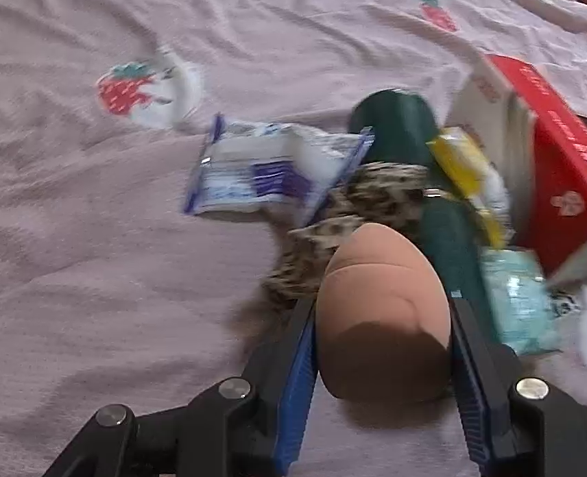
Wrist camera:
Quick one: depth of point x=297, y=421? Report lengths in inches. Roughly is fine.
3 in
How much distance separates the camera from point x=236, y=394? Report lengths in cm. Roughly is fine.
8 cm
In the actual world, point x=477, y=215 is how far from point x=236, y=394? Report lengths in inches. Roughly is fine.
7 in
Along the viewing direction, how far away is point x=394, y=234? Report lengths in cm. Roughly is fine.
12 cm
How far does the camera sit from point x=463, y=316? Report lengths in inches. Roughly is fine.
4 in
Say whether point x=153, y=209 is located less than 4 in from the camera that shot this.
Nope
